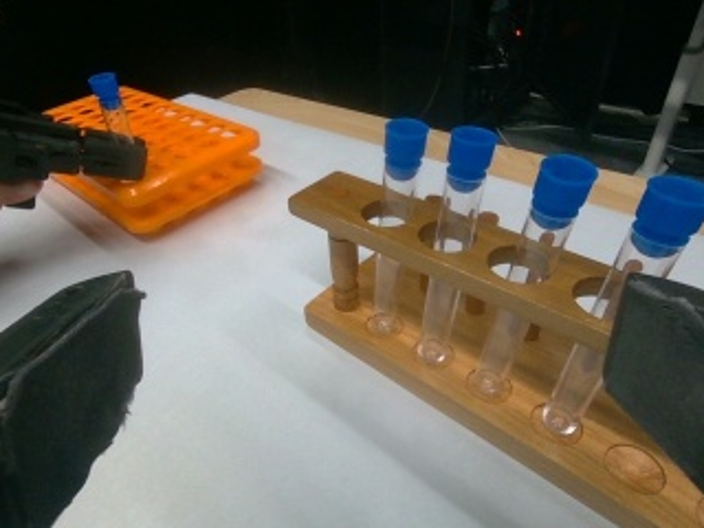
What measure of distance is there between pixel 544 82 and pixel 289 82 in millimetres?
995

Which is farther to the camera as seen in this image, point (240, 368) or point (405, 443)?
point (240, 368)

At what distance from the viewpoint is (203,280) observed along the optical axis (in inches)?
12.33

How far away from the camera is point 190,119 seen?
41.7cm

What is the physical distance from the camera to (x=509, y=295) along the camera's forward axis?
0.542ft

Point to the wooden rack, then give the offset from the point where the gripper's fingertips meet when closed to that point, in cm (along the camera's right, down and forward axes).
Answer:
(353, 203), offset (-0.2, -3.3, 10.2)

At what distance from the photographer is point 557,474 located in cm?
19.3

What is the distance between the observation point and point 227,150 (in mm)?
365

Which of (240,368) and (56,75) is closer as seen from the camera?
(240,368)

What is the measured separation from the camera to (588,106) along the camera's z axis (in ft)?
5.04

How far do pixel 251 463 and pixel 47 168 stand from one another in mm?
210

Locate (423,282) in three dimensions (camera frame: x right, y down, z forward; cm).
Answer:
(3.9, 1.0, 26.7)

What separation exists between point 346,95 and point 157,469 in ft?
5.18

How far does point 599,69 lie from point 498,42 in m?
0.49

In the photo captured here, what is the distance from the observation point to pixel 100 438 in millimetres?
74

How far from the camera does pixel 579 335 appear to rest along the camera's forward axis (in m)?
0.15

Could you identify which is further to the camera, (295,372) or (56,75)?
(56,75)

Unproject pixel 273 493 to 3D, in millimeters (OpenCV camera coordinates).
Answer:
(-33, 97, 199)
